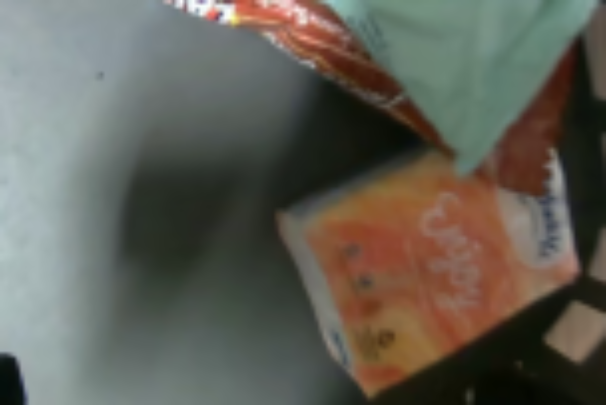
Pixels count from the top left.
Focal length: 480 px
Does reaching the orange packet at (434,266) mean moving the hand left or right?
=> right
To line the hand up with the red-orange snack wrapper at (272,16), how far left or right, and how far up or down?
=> 7 millimeters to the right / 65 millimeters up
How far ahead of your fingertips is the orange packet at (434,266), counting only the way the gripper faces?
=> roughly 33 millimeters
